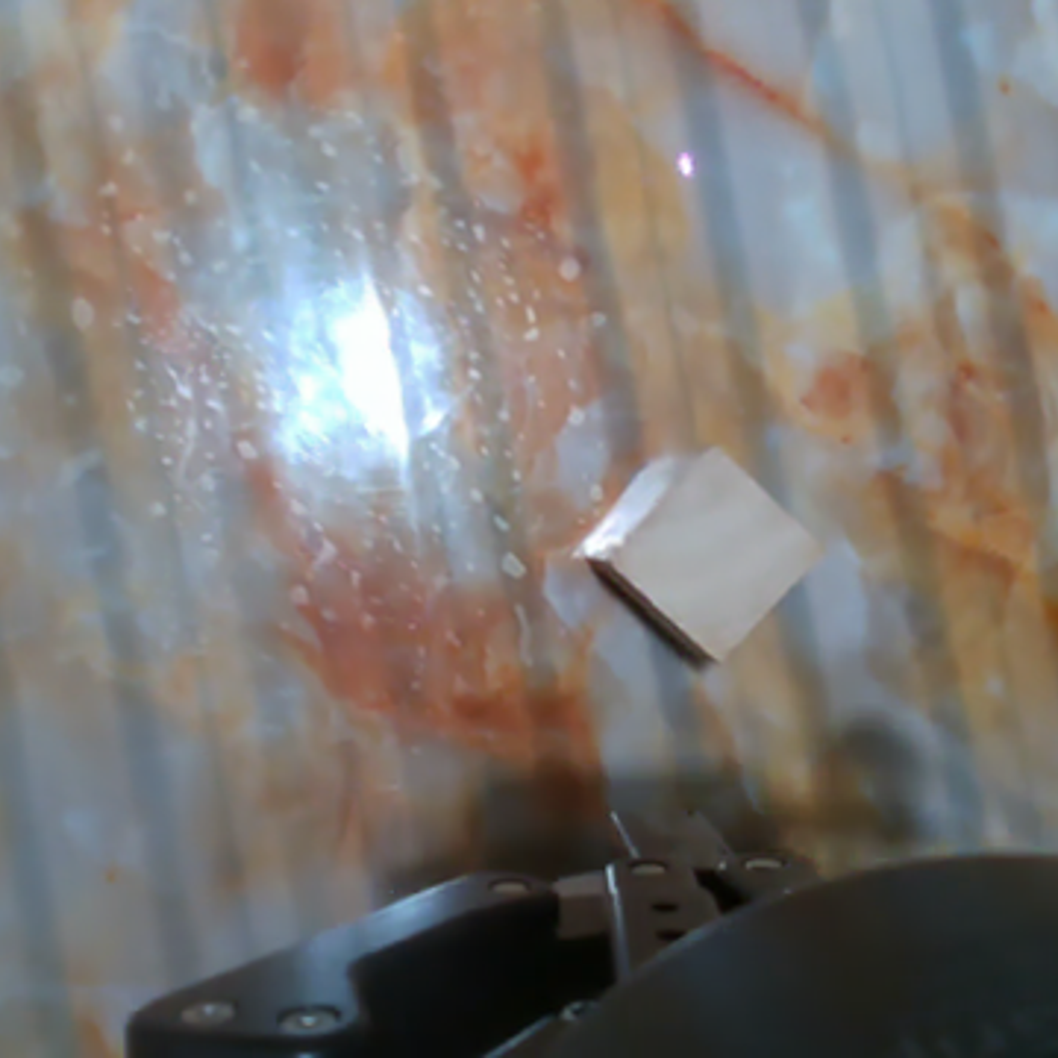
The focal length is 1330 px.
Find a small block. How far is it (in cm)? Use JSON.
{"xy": [695, 545], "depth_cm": 40.7}
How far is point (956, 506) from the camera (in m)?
0.46
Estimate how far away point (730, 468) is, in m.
0.41
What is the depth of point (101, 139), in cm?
45.4
